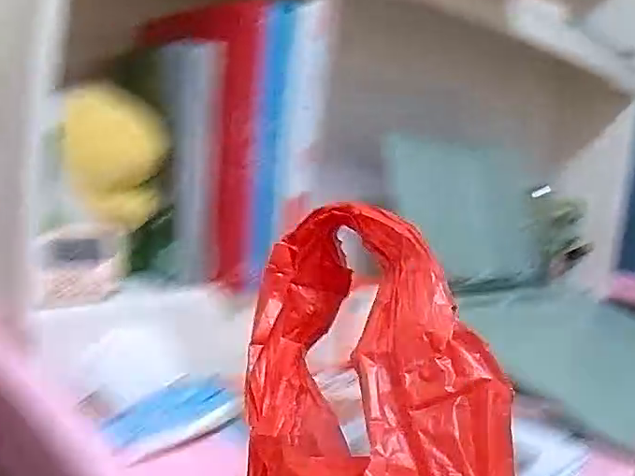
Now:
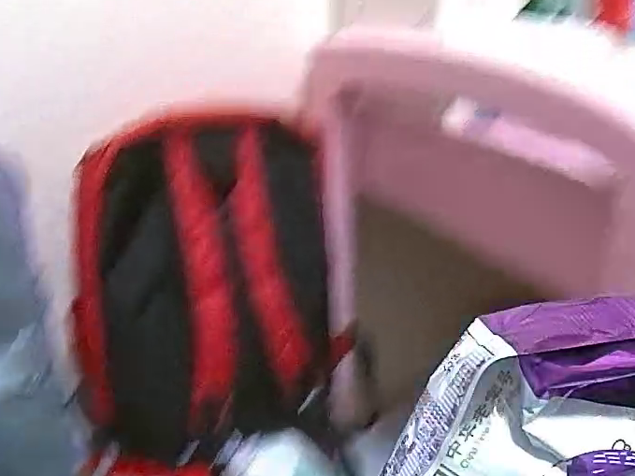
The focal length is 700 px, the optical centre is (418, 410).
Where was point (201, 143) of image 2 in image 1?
out of view
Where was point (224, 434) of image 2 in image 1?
out of view
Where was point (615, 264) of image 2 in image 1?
out of view
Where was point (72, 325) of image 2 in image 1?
out of view
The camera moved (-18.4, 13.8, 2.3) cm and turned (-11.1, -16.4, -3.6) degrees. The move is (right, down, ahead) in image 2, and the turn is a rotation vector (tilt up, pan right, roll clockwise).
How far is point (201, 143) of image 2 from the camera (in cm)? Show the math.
In image 1: out of view, so can't triangulate
Depth ≈ 61.6 cm
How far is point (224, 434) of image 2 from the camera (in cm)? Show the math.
In image 1: out of view, so can't triangulate
Depth ≈ 70.0 cm
